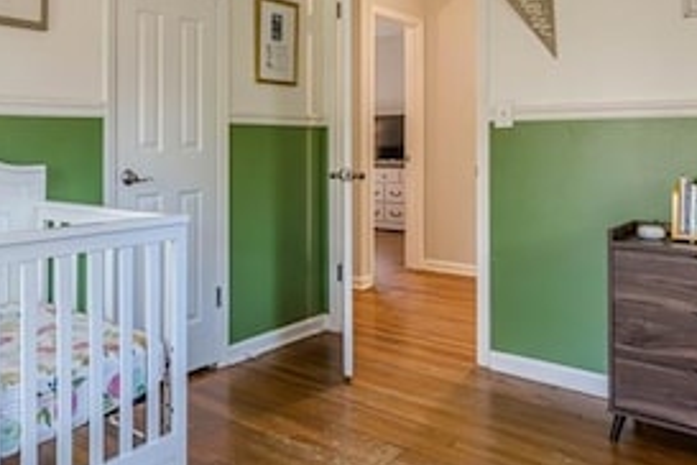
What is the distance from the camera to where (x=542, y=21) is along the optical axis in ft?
9.97

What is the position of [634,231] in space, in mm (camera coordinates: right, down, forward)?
(1014, -40, 2818)

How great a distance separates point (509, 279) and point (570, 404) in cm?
55

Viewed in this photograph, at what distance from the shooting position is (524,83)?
10.3 feet

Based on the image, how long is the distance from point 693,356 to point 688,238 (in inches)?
15.8

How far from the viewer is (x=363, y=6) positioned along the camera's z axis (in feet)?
14.6

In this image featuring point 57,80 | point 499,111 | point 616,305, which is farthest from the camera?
point 499,111

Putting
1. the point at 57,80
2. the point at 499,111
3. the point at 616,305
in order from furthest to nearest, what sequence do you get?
the point at 499,111
the point at 616,305
the point at 57,80

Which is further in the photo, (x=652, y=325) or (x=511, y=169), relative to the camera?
(x=511, y=169)

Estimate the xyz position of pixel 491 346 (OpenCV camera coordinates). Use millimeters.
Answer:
(597, 484, 3384)

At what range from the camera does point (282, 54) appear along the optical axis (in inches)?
132

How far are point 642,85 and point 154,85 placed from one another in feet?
6.45

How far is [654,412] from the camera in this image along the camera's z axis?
2613mm

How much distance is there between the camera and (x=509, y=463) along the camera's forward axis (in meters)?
2.47

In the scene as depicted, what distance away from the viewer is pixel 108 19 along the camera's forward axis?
7.79 ft

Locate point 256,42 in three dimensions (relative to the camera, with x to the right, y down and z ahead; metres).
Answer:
(-0.46, -0.95, 3.18)

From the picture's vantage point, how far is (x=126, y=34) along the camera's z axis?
2478mm

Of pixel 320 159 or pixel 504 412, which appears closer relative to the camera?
pixel 504 412

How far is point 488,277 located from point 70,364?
85.7 inches

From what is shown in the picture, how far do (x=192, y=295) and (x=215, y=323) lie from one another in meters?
0.22

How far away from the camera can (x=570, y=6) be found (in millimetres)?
3000

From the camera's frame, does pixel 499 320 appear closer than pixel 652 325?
No

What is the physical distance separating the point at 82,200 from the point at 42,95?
1.43 feet
